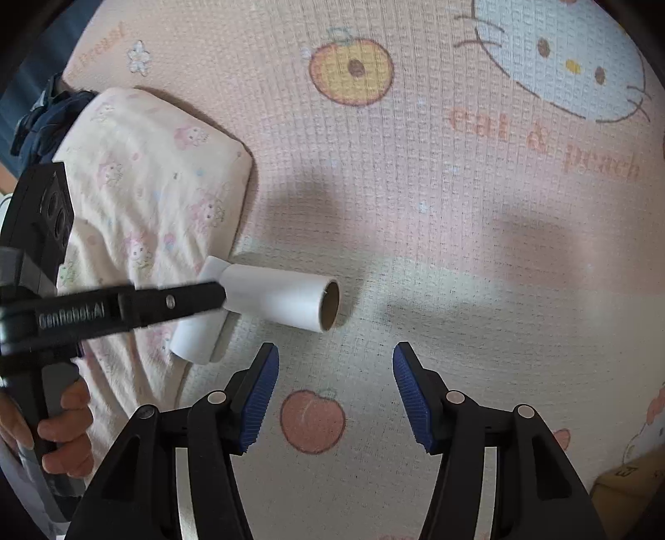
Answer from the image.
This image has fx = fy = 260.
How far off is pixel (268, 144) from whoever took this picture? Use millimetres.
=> 233 millimetres
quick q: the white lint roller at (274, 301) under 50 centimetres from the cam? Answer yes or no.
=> yes
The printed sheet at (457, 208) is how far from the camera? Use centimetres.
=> 19.9 centimetres
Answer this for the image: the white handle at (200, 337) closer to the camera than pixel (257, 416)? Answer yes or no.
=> no
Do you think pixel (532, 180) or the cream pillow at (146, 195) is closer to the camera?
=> pixel (532, 180)
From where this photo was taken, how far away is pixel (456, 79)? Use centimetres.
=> 13.2 centimetres
